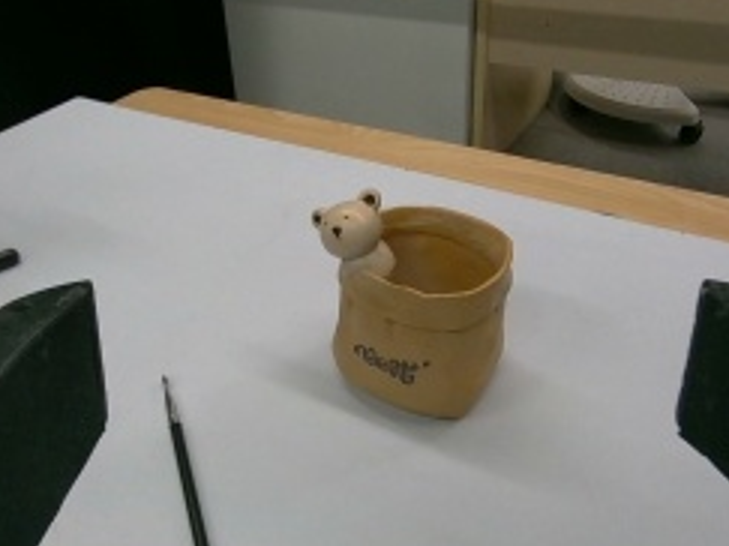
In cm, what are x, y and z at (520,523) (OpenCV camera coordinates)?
(6.3, 10.1, 26.7)

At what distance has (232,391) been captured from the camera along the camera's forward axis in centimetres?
33.4

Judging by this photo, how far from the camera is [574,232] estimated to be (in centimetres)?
43.5

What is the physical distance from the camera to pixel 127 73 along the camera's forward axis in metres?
1.537

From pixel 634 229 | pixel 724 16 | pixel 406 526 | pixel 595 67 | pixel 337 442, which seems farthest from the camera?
pixel 595 67

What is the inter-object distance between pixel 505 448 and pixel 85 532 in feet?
0.611

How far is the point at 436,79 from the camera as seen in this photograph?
1.602m

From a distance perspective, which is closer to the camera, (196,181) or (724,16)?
(196,181)

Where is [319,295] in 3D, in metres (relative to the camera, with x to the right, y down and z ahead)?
(-0.028, 0.014, 0.395)

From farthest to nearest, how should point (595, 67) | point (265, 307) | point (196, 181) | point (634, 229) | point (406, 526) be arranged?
point (595, 67) > point (196, 181) > point (634, 229) > point (265, 307) > point (406, 526)

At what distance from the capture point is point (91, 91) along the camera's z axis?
1.454 m

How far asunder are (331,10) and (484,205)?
51.80 inches

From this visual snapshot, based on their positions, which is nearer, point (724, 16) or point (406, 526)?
point (406, 526)

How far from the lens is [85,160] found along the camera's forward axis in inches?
22.25

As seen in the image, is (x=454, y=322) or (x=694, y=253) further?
(x=694, y=253)

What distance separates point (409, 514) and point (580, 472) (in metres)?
0.077

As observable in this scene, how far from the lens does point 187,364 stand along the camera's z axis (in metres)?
0.352

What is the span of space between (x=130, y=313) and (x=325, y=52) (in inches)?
56.54

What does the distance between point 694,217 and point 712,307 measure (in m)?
0.433

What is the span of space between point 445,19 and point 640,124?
783 mm

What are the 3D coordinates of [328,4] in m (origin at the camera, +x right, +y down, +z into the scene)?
(-0.091, -0.671, 1.615)

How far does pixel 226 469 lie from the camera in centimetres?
29.4

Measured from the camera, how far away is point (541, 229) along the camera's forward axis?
44.1 centimetres
